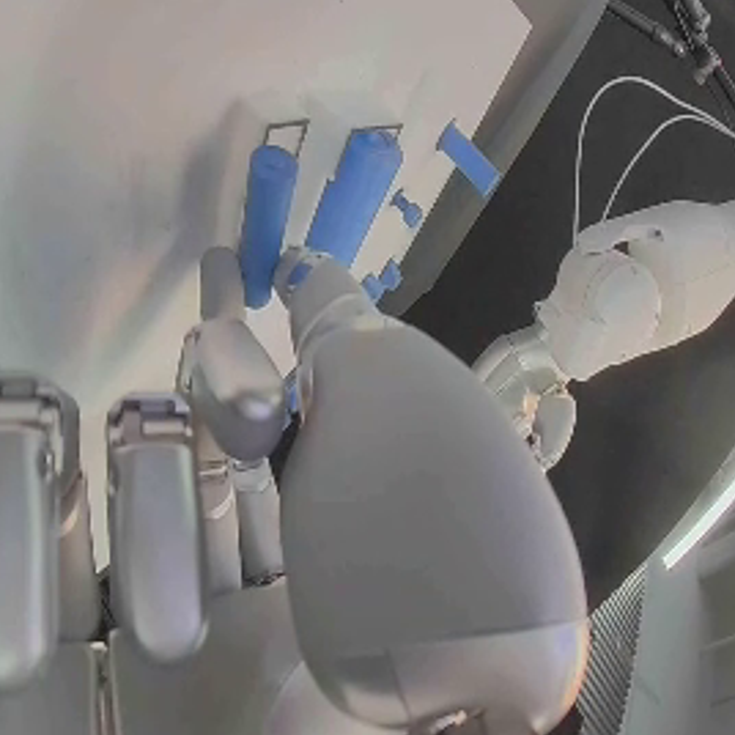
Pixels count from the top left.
<question>What is the distance between the camera and pixel [187, 267]?
A: 6.3 centimeters B: 45.6 centimeters C: 12.2 centimeters D: 23.6 centimeters</question>
<answer>C: 12.2 centimeters</answer>
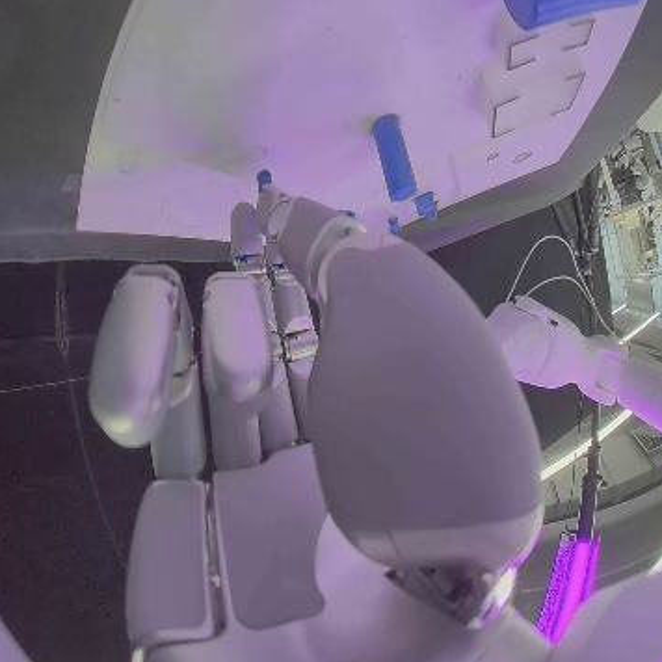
<question>What is the distance between the camera and pixel [283, 119]?
A: 11.2 centimeters B: 5.3 centimeters</question>
<answer>A: 11.2 centimeters</answer>
